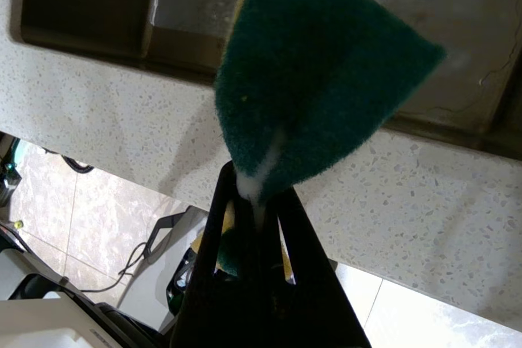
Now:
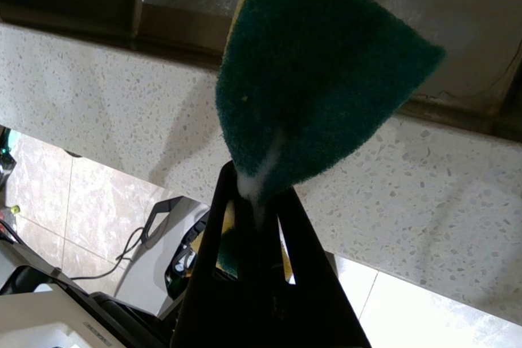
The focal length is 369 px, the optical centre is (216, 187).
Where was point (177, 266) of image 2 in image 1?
[179, 282]
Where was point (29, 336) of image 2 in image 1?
[39, 340]
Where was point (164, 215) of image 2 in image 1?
[167, 231]
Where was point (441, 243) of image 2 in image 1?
[431, 248]
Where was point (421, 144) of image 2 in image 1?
[410, 156]
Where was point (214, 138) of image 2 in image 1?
[220, 150]
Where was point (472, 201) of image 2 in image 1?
[458, 209]
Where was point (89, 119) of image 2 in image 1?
[102, 132]
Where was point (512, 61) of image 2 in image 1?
[498, 84]
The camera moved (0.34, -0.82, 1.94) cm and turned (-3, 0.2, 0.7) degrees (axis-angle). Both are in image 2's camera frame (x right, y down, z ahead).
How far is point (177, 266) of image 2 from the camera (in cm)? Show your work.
In image 1: (179, 282)
Lens distortion: small
With the camera's turn undone = (179, 282) rotated by (3, -0.2, -0.7) degrees = (179, 262)
Disparity in y = 262 - 266 = -4 px, too small to triangulate
Depth by eye ≈ 109.6 cm
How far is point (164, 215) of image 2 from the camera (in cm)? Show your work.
In image 1: (167, 231)
Lens distortion: small
With the camera's turn undone = (167, 231) rotated by (3, -0.2, -0.7) degrees = (166, 212)
Disparity in y = 212 - 215 = -3 px, too small to triangulate
Depth by eye ≈ 110.8 cm
